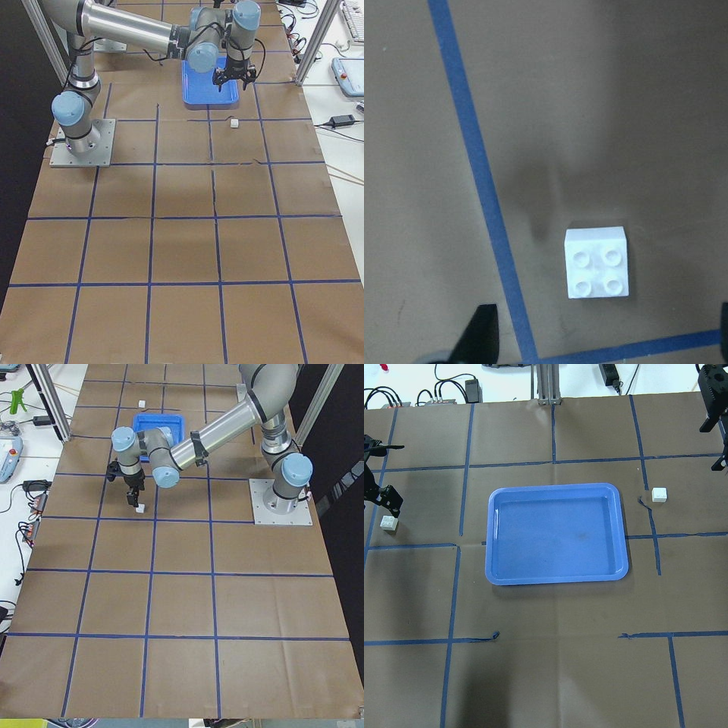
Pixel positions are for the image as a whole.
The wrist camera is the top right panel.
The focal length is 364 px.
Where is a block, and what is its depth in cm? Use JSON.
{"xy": [597, 262], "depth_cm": 18.8}
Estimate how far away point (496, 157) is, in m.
0.196
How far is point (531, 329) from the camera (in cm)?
21.8
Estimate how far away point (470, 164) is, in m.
0.198
